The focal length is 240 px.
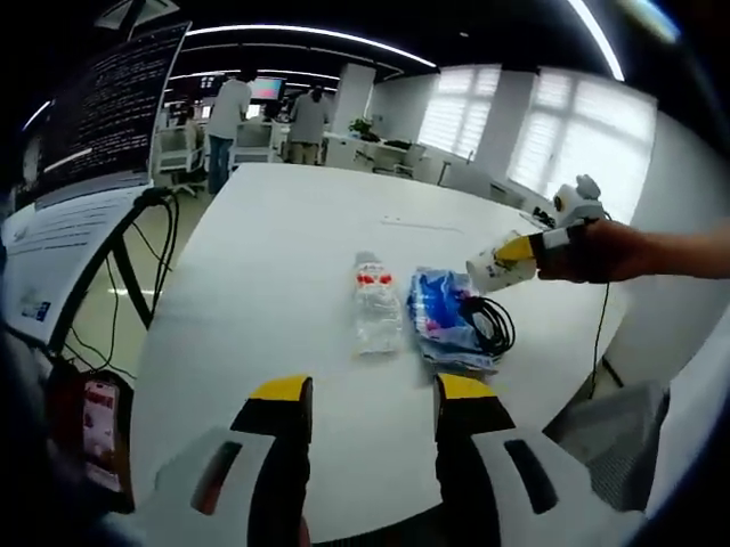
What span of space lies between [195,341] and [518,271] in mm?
404

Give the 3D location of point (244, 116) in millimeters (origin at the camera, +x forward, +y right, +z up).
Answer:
(2035, -1449, 1754)

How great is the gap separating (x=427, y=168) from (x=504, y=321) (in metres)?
3.497

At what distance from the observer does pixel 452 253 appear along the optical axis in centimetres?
57.1

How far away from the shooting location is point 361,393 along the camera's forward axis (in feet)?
0.763

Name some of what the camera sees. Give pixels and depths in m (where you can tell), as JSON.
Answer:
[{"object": "blue packet", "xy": [443, 323], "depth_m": 0.313}, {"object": "bottle", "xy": [373, 305], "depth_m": 0.295}, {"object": "screen", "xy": [108, 114]}]

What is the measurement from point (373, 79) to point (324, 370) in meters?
6.911

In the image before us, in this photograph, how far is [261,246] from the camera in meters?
0.409

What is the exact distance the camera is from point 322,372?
244 millimetres

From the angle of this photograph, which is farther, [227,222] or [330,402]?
[227,222]

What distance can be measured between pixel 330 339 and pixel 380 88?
26.216 feet

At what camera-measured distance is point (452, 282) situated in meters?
0.386

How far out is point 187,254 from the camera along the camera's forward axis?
33.5cm

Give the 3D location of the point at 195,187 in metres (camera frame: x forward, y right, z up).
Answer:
(2.344, -2.268, 1.079)

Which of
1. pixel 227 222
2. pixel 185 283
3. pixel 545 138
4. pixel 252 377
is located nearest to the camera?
pixel 252 377

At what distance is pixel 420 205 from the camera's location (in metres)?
0.844

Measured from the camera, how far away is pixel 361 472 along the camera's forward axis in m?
0.161

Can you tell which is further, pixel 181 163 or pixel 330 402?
pixel 181 163
